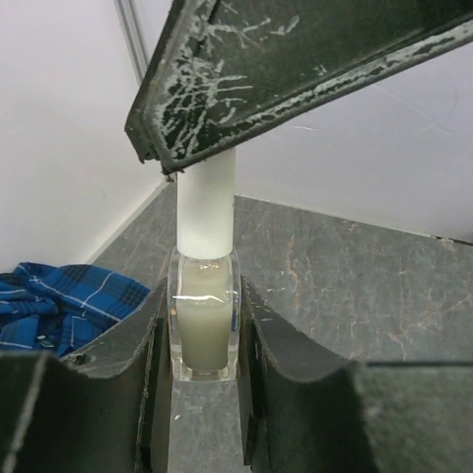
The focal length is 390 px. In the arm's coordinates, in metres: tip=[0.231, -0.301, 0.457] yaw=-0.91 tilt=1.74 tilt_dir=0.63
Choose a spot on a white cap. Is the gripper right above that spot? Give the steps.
White cap: pixel (207, 182)
Where the gripper would land: below the image
Gap right in the image ≈ 0.011 m
Gap up in the image ≈ -0.016 m, ignoring height (the point only appears above the landing spot because of the viewpoint)
Image right, in the arm's axes = (cos(yaw), sin(yaw)) = (cos(-0.91), sin(-0.91)) = (0.614, -0.790)
Image up, in the arm's axes = (-sin(yaw), cos(yaw)) = (0.790, 0.614)
Move = gap right × image right + gap up × image up = 0.011 × (0.614, -0.790) + (-0.016) × (0.790, 0.614) = (-0.006, -0.019) m
Goal = tip + move = (0.231, -0.301) + (-0.006, -0.019) = (0.225, -0.320) m
Distance to move = √((-0.006)² + (-0.019)²) = 0.01992 m
Lined up (within 0.02 m)? 0.01992 < 0.02, so yes
